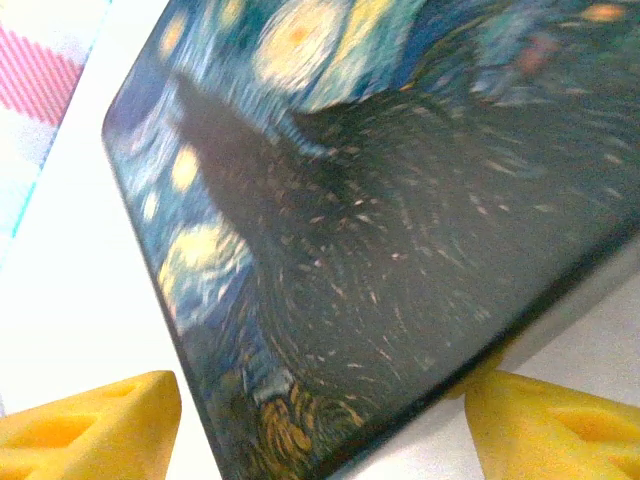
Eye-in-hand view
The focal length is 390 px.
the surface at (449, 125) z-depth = 8 centimetres
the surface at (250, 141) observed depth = 11 centimetres
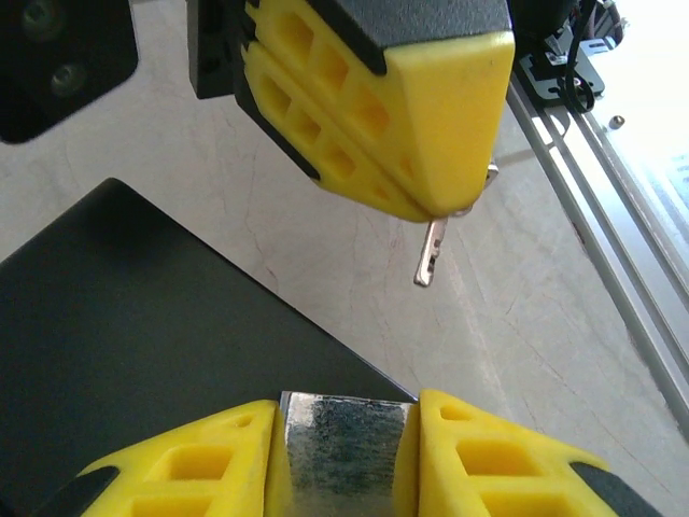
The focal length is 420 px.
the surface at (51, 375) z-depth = 10 centimetres
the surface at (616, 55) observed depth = 41 centimetres
